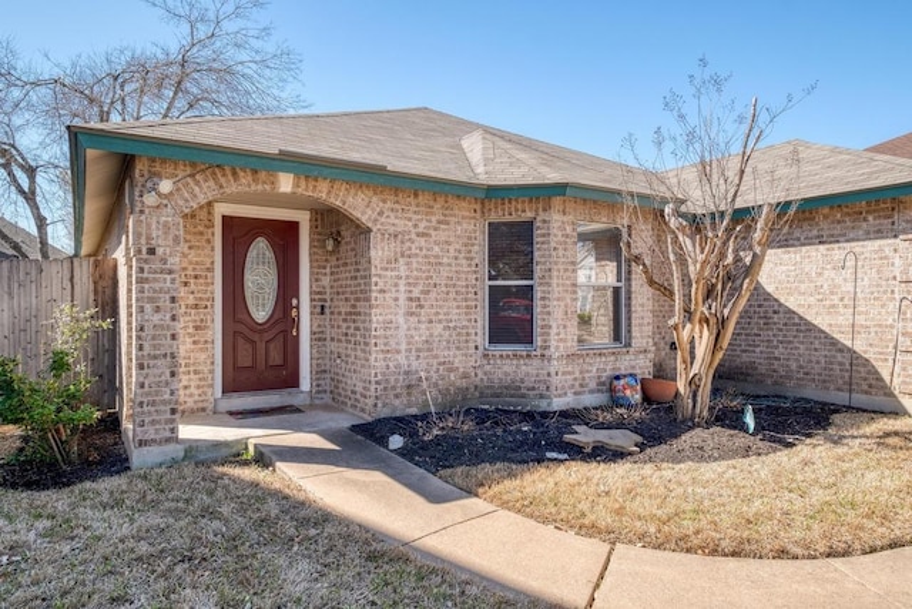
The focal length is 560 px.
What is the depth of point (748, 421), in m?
6.004
